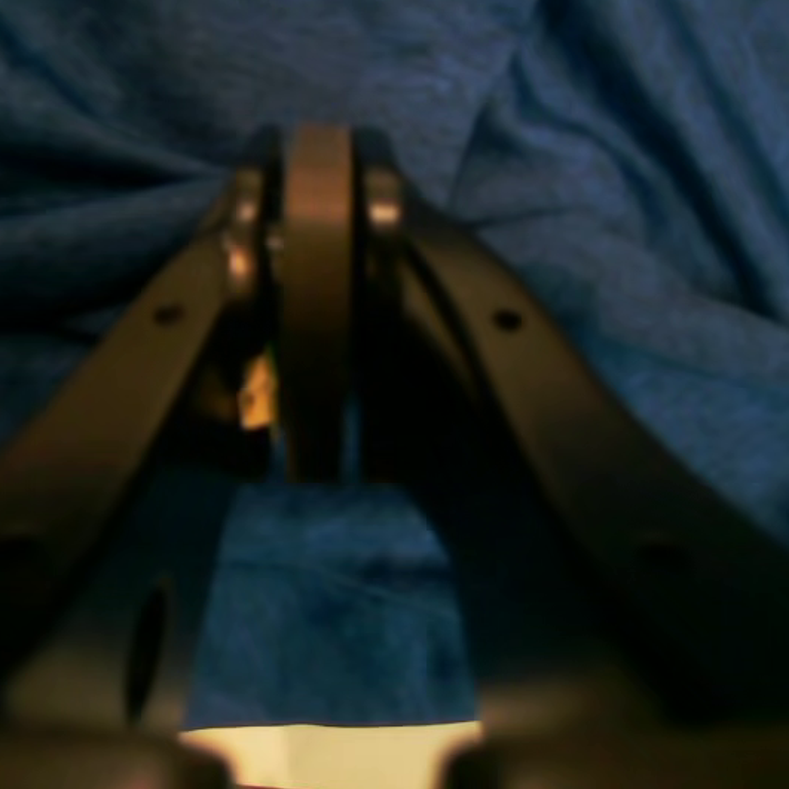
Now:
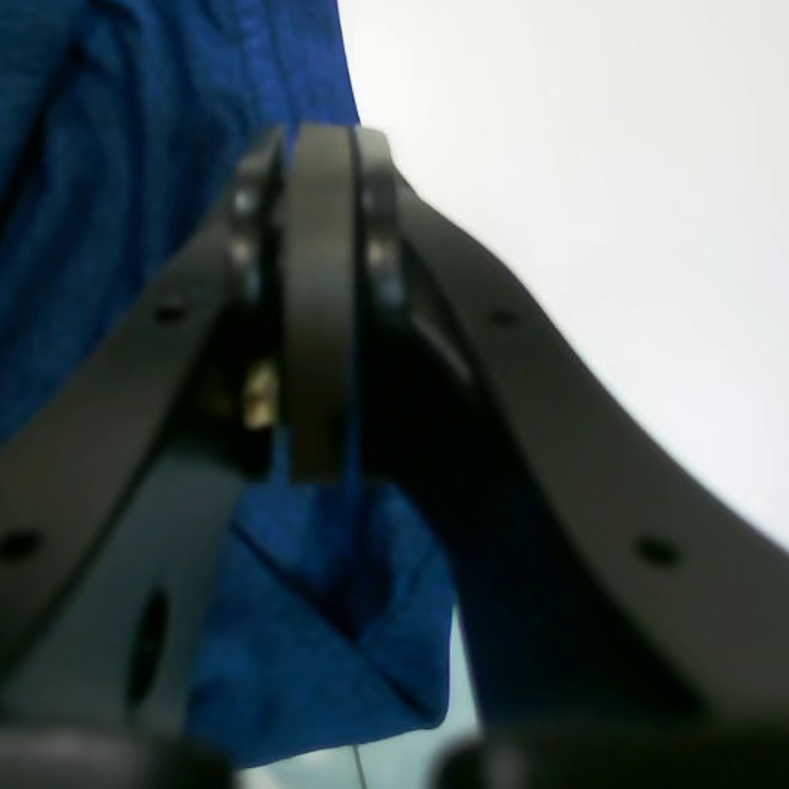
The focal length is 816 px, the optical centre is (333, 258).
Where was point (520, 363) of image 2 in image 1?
on the gripper
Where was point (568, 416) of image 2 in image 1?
on the gripper
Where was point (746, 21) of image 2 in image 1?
out of view
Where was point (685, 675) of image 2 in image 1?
on the gripper
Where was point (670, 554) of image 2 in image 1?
on the gripper
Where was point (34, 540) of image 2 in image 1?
on the gripper
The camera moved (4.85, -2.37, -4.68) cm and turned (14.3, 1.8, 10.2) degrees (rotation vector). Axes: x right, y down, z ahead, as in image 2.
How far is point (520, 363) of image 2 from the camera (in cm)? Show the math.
In image 1: it moves with the camera, so can't triangulate
Depth by eye ≈ 7.5 cm
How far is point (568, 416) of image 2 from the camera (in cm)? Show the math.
In image 1: it moves with the camera, so can't triangulate
Depth by eye ≈ 6.8 cm
